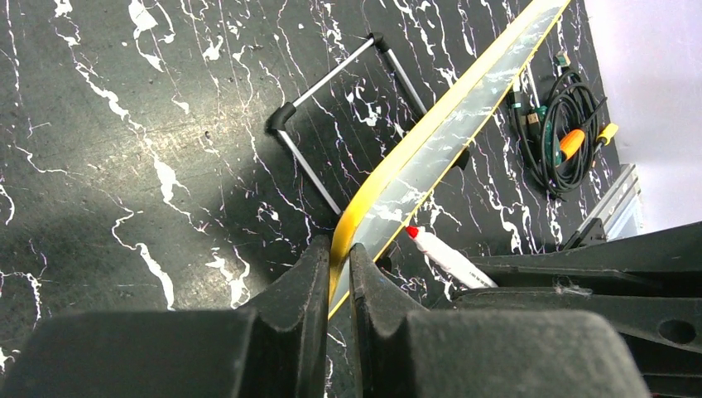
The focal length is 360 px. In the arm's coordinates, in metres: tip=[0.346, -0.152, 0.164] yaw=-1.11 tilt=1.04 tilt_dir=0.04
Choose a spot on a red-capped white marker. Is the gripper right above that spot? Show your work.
Red-capped white marker: pixel (444, 256)
Going straight down, the gripper lands at: (230, 230)
Gap right in the image ≈ 0.031 m
Gap up in the image ≈ -0.004 m
Image right, in the arm's axes = (cos(yaw), sin(yaw)) = (cos(-1.11), sin(-1.11)) = (0.445, -0.896)
Image up, in the arm's axes = (-sin(yaw), cos(yaw)) = (0.896, 0.445)
Move = gap right × image right + gap up × image up = 0.031 × (0.445, -0.896) + (-0.004) × (0.896, 0.445) = (0.010, -0.030) m
Goal = tip + move = (0.346, -0.152) + (0.010, -0.030) = (0.356, -0.182) m
Distance to move = √(0.010² + (-0.030)²) = 0.032 m
Lined up (within 0.02 m)? 0.032 ≥ 0.02, so no
